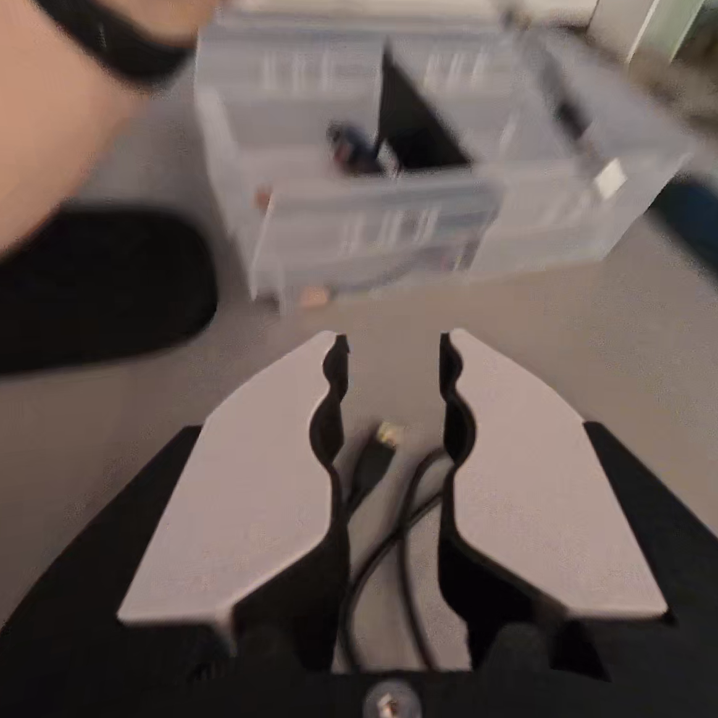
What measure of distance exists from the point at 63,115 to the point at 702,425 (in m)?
0.38

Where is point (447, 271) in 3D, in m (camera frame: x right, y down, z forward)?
(0.064, -0.061, 0.342)

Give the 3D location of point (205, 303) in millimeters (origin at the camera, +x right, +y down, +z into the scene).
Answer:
(-90, -34, 310)

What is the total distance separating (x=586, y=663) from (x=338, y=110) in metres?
0.45

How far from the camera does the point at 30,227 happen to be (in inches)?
10.14

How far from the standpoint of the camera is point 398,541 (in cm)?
23.4

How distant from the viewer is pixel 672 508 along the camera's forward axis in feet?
0.24

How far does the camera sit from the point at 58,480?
248 mm

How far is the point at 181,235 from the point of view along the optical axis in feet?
1.11

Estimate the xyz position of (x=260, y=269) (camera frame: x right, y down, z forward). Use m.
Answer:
(-0.053, -0.050, 0.283)

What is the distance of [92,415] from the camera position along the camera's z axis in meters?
0.27

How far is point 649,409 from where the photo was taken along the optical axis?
302 millimetres

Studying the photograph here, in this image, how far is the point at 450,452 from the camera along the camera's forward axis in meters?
0.11

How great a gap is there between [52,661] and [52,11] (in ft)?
0.71

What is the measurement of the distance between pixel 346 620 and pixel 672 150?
35.2cm

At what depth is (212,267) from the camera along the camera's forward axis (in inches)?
13.08
